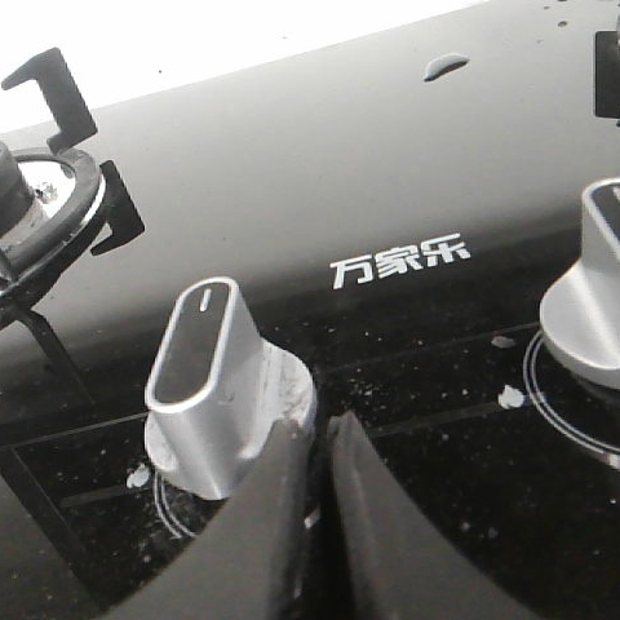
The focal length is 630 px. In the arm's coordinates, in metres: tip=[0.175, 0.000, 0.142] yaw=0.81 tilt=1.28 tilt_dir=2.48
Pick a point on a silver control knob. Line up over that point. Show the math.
Silver control knob: at (215, 385)
Going straight down, the gripper lands at: (357, 561)
Offset right in the image ≈ -0.020 m
Offset up in the image ≈ 0.021 m
Image right, in the arm's axes = (cos(yaw), sin(yaw)) = (cos(0.81), sin(0.81)) = (0.689, 0.724)
Image up, in the arm's axes = (-sin(yaw), cos(yaw)) = (-0.724, 0.689)
Move = offset right × image right + offset up × image up = -0.020 × (0.689, 0.724) + 0.021 × (-0.724, 0.689) = (-0.029, 0.000) m
Target = tip + move = (0.175, 0.000) + (-0.029, 0.000) = (0.146, 0.000) m
Distance to move = √((-0.029)² + 0.000²) = 0.029 m
Lined up before the move (within 0.02 m)? 0.029 ≥ 0.02, so no
